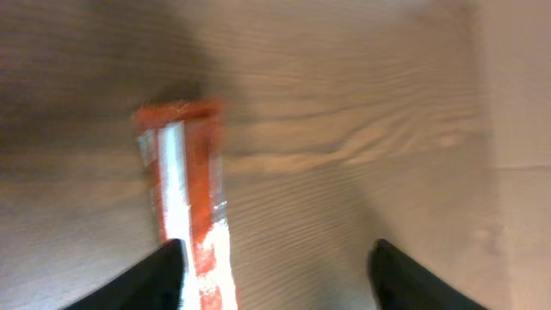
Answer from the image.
**Tell me the distance from the viewpoint to the spot at column 31, row 272. I need it in cm. Format: JSON**
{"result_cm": 13.3}

**how far behind the spot at column 92, row 160, depth-wise, is the spot at column 289, row 124 (cm)? Format: JSON**
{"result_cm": 8.6}

**What's the distance between the spot at column 92, row 160 and the spot at column 289, row 124 (cm)? Format: JSON**
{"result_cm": 14.3}

**How far is the spot at column 274, row 103 located from the spot at column 140, row 153 (cm)? Format: JSON**
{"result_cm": 10.8}

**What is the depth value of the spot at column 140, row 153 (cm)? Format: JSON**
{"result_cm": 16.5}

**How far would I have to move to get from the spot at column 409, row 139 to the spot at column 145, row 51 in a straight line (cm)? Format: JSON**
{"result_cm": 31.7}

